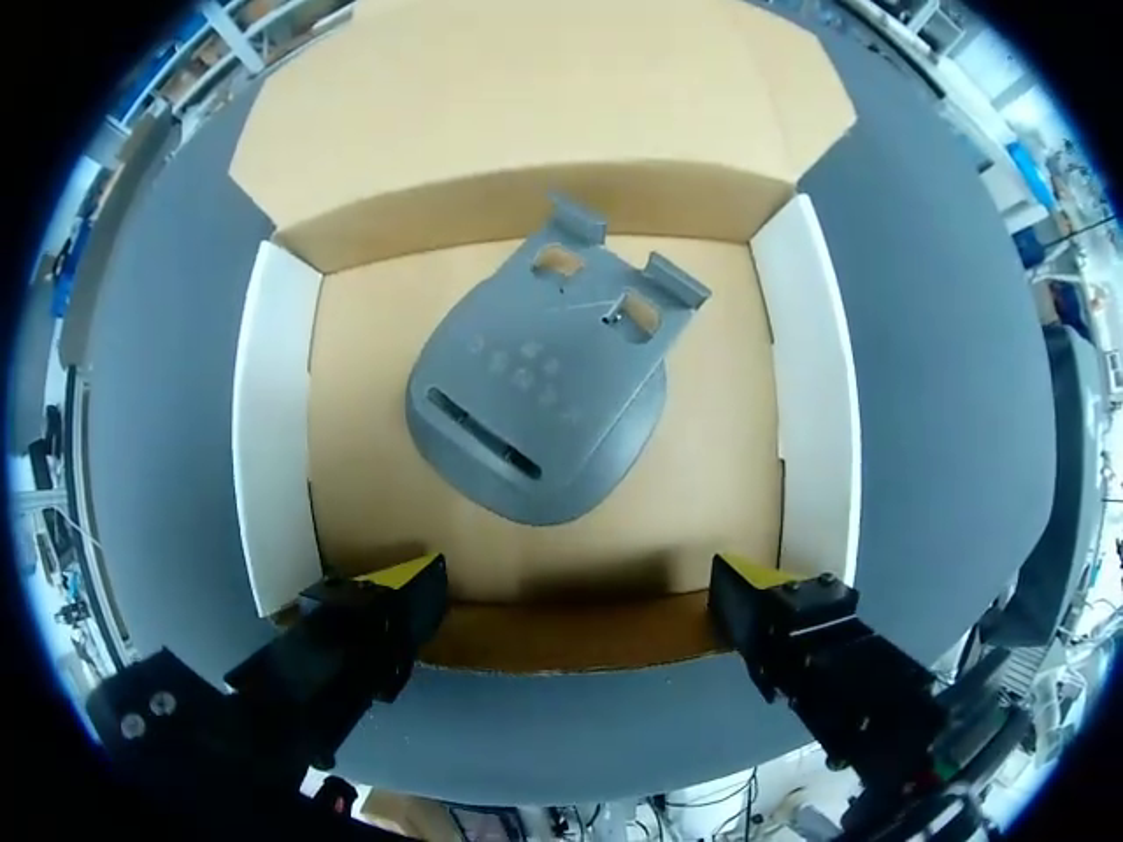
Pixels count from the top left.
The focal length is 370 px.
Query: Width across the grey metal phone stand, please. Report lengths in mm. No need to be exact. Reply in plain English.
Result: It's about 82 millimeters across.
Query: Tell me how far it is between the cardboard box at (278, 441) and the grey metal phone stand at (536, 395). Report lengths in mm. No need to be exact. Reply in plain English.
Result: Straight line: 104 millimeters.
